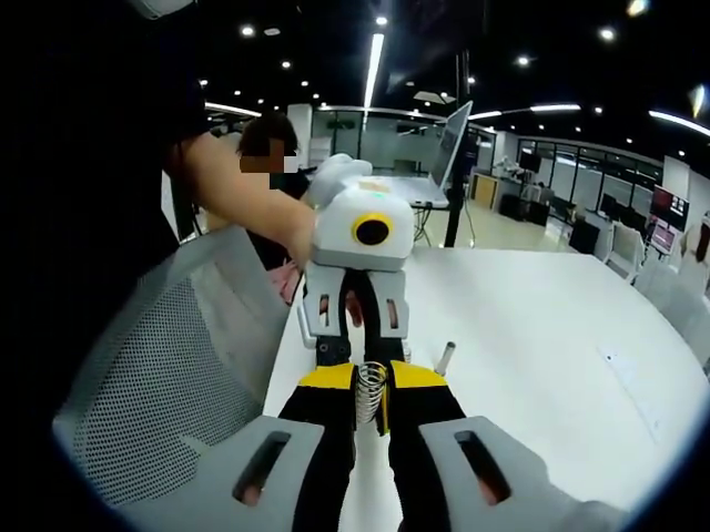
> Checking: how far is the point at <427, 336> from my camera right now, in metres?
0.341 metres
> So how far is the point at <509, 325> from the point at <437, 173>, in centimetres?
42.6 centimetres
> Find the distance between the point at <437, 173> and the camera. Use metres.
0.583 metres
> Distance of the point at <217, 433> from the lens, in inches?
6.4 inches
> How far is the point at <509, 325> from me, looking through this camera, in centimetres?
35.7 centimetres
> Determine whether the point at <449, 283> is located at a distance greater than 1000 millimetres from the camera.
no
